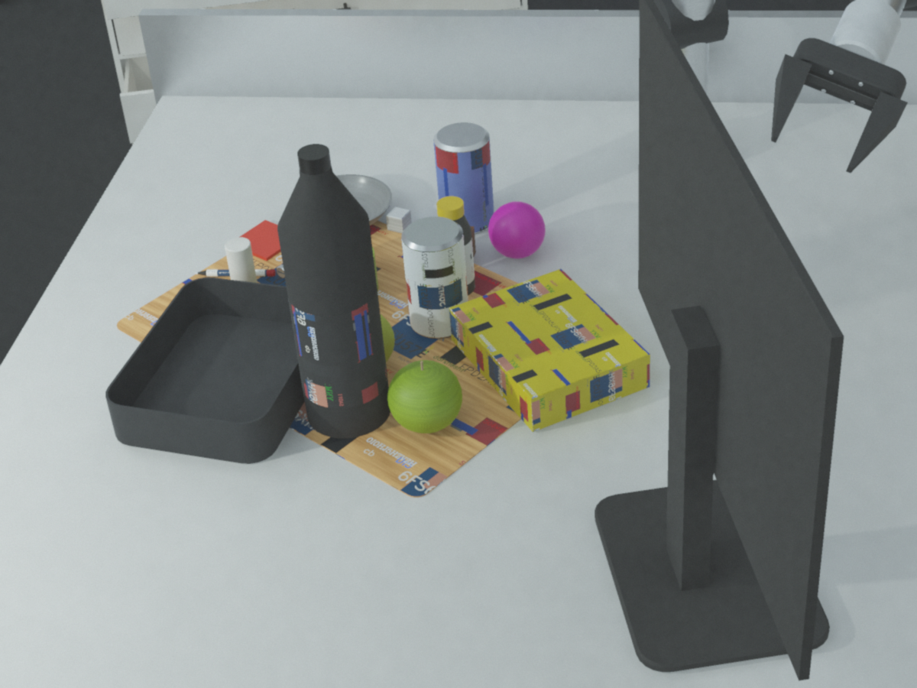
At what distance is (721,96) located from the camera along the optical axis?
6.969 ft

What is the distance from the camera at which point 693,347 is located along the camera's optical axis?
49.26 inches

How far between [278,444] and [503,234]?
387mm

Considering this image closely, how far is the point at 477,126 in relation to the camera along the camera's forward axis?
187.3 centimetres

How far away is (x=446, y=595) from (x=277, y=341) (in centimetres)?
43.6

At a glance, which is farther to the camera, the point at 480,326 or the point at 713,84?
the point at 713,84

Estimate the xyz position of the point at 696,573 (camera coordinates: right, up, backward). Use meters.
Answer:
(0.210, -0.203, -1.401)

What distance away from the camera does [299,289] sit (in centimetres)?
152.0

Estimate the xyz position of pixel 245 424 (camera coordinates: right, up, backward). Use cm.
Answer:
(-21.0, -8.0, -157.0)

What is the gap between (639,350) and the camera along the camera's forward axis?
5.360ft

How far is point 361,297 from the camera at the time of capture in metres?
1.53

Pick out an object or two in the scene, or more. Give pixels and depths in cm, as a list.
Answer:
- bottle (333, 301): 151.9 cm
- box (549, 349): 164.5 cm

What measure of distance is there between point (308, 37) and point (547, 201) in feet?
1.45

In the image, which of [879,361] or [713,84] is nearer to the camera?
[879,361]

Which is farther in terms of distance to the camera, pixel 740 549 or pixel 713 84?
pixel 713 84

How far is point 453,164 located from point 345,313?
1.245 feet

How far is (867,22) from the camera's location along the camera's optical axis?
1.74 metres

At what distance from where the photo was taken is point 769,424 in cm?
113.7
